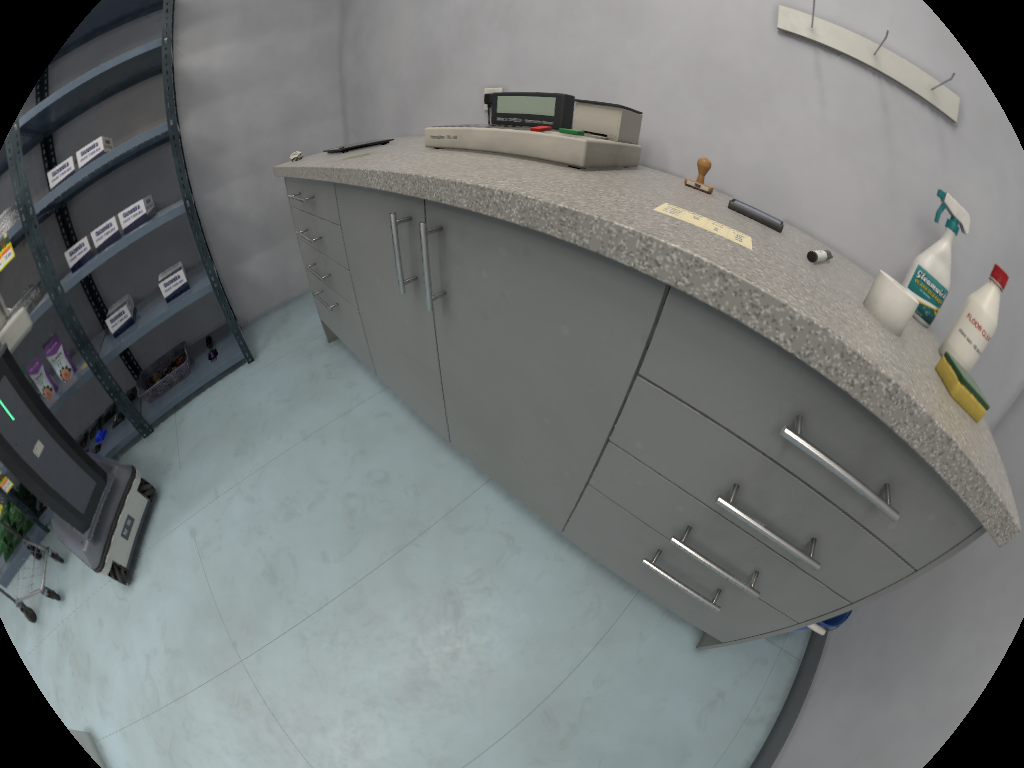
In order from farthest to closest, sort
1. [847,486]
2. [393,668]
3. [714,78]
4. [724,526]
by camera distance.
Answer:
[393,668]
[714,78]
[724,526]
[847,486]

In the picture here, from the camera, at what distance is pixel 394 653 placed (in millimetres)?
669

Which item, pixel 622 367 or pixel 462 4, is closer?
pixel 622 367

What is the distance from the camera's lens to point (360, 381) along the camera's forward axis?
137.0cm

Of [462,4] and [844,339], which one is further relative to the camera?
[462,4]

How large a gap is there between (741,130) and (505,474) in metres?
1.04

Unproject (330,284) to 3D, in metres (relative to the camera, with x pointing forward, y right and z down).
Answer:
(1.073, -0.658, -0.361)

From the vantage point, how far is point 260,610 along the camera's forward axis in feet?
2.19

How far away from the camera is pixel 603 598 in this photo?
81.7 cm

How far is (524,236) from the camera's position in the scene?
416 millimetres

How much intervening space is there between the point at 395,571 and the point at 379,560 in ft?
0.20

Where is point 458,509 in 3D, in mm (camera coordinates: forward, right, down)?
(1006, -168, 394)

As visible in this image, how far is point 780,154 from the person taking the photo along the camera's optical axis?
466 mm

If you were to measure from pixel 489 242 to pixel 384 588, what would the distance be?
3.024 feet

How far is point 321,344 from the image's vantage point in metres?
1.53

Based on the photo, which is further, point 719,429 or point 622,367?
point 622,367

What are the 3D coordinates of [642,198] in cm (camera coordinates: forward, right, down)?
(38.5, 17.5, -24.8)

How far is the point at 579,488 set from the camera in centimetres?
64.3

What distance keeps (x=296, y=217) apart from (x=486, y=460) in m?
1.16

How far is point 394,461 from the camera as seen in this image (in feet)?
3.65

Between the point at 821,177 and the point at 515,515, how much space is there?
1243mm

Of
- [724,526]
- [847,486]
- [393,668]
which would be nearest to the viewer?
[847,486]

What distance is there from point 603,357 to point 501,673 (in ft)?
2.74
